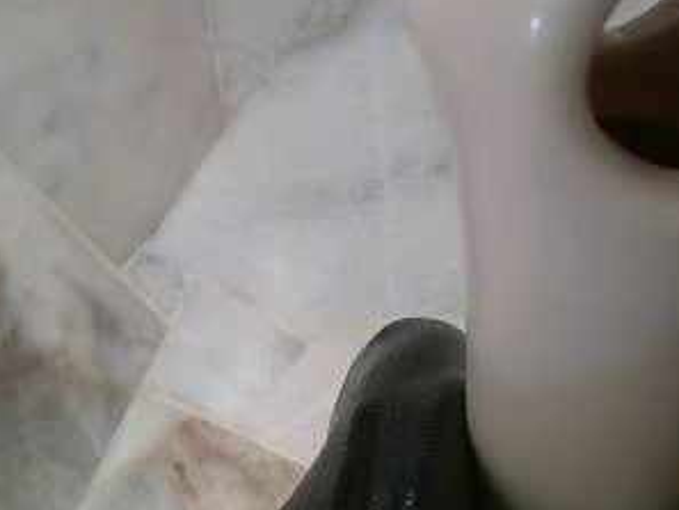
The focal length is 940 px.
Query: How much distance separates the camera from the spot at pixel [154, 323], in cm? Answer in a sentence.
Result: The camera depth at the spot at pixel [154, 323] is 77.6 centimetres.
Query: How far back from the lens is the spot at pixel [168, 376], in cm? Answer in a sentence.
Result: The camera is separated from the spot at pixel [168, 376] by 76.2 centimetres.
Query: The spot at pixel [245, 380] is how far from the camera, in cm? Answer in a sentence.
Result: In this image, the depth of the spot at pixel [245, 380] is roughly 74.1 centimetres.
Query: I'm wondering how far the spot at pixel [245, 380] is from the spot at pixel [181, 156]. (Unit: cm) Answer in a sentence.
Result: From the spot at pixel [181, 156] to the spot at pixel [245, 380] it is 19.9 centimetres.
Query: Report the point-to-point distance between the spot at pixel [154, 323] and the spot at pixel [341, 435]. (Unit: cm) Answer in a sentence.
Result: The direct distance between the spot at pixel [154, 323] and the spot at pixel [341, 435] works out to 72.2 centimetres.
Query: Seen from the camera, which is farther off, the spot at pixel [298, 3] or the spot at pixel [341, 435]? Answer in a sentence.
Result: Checking the spot at pixel [298, 3] against the spot at pixel [341, 435], the farther from the camera turns out to be the spot at pixel [298, 3].
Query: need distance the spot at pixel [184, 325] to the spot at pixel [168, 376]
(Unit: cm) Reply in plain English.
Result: Straight-line distance, the spot at pixel [184, 325] to the spot at pixel [168, 376]: 4.1 centimetres.
